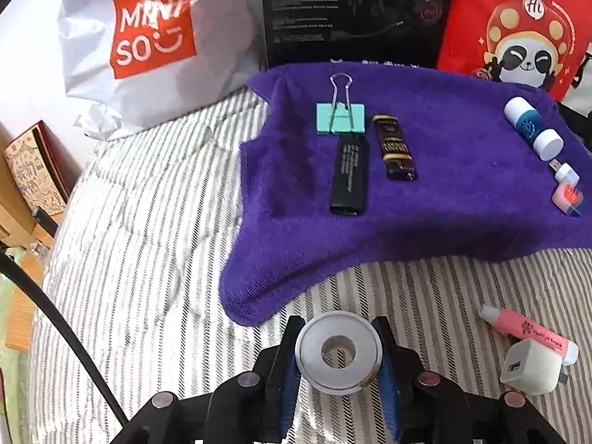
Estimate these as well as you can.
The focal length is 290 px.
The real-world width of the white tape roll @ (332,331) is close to thirty millimetres.
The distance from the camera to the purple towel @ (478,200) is two hundred six millimetres.
